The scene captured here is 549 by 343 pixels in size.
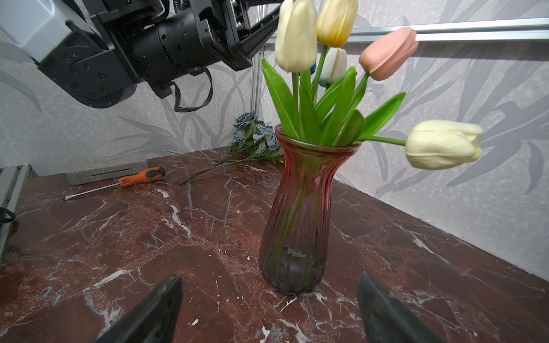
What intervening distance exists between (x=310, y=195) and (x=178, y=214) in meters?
0.305

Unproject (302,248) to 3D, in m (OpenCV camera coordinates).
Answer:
(0.045, 0.090, 0.245)

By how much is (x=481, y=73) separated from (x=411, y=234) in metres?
0.347

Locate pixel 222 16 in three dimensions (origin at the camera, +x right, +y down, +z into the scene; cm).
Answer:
(-4.8, -15.5, 20.4)

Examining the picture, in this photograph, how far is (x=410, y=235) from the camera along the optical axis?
0.431m

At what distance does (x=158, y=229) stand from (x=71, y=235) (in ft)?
0.440

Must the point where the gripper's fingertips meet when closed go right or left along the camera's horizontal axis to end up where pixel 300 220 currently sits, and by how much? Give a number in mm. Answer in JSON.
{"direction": "right", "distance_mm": 41}

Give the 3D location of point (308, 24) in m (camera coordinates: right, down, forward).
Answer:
(0.030, -0.102, 0.141)

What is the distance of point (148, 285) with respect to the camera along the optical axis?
0.891 feet

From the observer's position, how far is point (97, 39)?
8.74 inches

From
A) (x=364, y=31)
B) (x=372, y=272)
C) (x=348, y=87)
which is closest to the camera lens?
(x=348, y=87)

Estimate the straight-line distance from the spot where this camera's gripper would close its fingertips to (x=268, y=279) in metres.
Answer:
0.210

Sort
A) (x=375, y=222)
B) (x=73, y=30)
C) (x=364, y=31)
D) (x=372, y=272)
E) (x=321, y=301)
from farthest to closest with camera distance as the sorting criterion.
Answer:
(x=364, y=31)
(x=375, y=222)
(x=372, y=272)
(x=321, y=301)
(x=73, y=30)

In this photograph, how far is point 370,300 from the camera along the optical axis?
82 mm

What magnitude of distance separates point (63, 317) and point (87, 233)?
0.475 ft

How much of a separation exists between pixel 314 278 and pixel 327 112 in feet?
0.691

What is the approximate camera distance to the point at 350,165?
0.643 meters

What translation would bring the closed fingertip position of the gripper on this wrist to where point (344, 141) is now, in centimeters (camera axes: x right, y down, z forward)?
(7.6, -7.9, 9.2)

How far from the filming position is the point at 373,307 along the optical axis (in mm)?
80

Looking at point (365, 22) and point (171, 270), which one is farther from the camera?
point (365, 22)

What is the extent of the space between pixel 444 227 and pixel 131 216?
2.403 feet

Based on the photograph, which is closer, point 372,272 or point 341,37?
point 341,37

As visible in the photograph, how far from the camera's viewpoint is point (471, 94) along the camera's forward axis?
417 mm

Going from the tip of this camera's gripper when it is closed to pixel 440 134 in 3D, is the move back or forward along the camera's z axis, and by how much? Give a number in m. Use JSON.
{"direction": "forward", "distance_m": 0.044}

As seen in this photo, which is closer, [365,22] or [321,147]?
[321,147]

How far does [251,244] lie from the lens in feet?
1.174

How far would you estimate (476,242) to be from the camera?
0.453 metres
